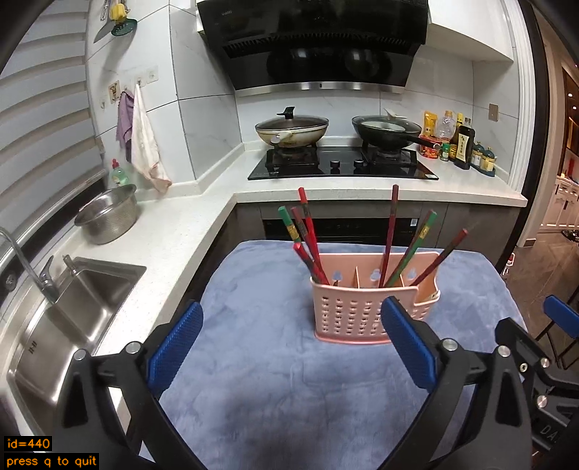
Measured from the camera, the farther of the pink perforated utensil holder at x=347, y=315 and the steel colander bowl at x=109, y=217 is the steel colander bowl.
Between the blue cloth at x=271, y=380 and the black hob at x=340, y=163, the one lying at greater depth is the black hob.
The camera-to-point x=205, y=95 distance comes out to 0.73 m.
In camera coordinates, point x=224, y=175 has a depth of 0.89 m.
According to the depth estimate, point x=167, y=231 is 0.57 m from the camera.
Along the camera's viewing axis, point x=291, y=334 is 0.35 m out.
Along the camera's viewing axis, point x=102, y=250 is 0.53 m out.
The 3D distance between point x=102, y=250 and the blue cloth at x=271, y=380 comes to 0.65 m.
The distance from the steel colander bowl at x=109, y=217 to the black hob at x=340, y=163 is 0.88 m.
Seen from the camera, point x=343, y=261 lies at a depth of 0.31 m.
